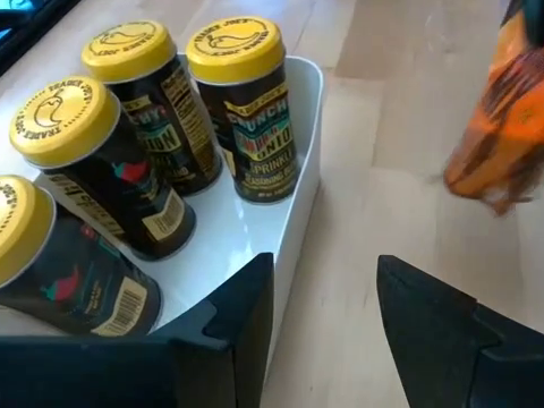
the white tray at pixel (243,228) along-axis offset from the jaw tips: 13.0 cm
required lateral move for the white tray: left
